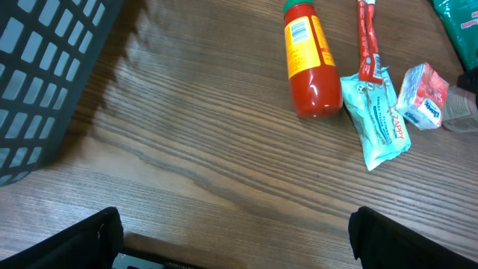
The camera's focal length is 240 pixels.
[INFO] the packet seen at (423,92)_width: 0.060 metres
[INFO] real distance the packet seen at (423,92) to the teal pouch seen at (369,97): 0.065 metres
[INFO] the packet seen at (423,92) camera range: 0.303 metres
